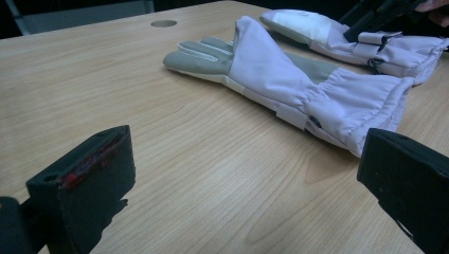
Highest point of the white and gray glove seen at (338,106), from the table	5.5 centimeters.
